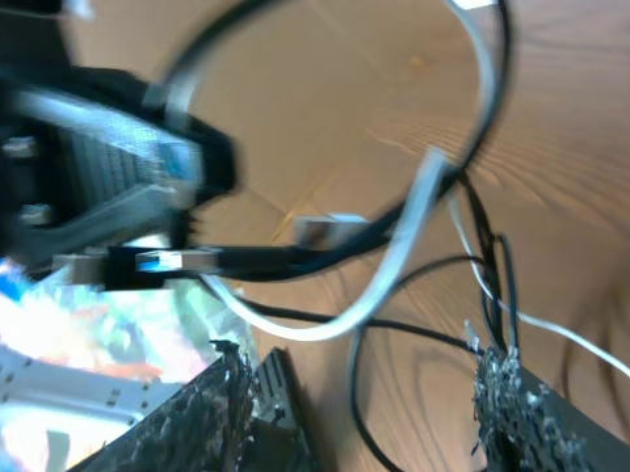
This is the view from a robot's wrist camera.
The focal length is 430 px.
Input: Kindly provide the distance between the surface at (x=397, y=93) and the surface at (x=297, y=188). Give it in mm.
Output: 308 millimeters.
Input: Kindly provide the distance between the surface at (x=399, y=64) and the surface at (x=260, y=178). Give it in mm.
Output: 405 millimeters.
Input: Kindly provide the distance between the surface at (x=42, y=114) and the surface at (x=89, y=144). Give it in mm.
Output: 15 millimeters.
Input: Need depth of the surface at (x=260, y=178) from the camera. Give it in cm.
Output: 96.7 centimeters.
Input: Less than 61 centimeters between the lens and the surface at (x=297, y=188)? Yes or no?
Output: No.
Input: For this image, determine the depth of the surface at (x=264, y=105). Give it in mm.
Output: 911 millimeters.
